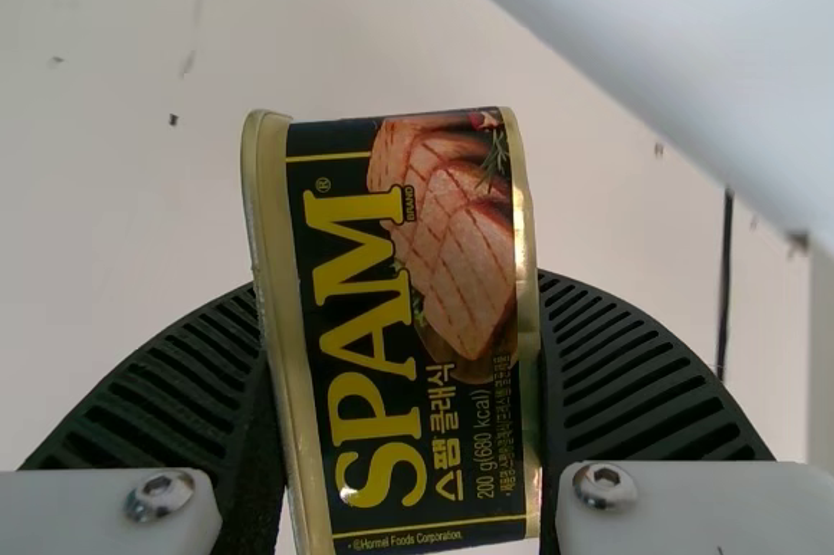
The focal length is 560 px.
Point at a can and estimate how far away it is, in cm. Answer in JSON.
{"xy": [391, 223], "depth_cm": 9.4}
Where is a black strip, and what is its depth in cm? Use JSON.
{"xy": [729, 194], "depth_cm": 75.6}
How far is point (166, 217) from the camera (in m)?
0.313
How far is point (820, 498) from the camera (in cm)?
6.3
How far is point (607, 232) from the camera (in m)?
0.570
